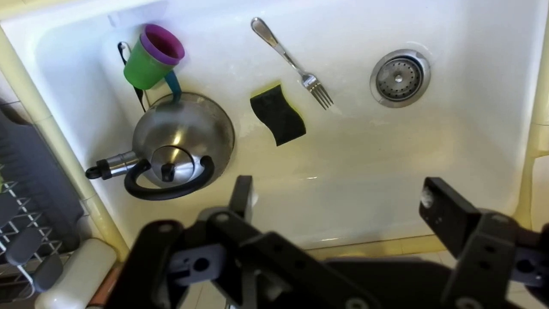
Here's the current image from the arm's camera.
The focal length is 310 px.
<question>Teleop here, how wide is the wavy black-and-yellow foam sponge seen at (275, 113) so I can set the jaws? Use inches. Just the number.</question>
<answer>2.5</answer>
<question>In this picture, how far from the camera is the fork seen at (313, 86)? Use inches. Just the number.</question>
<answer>24.0</answer>
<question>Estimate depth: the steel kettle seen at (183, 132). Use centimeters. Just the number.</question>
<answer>55.3</answer>
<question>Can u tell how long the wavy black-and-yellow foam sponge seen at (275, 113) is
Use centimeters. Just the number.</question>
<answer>11.6</answer>
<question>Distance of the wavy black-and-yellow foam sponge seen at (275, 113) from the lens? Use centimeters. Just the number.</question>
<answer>62.4</answer>
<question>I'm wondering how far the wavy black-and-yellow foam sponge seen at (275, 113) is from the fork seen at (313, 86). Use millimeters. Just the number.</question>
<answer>90</answer>
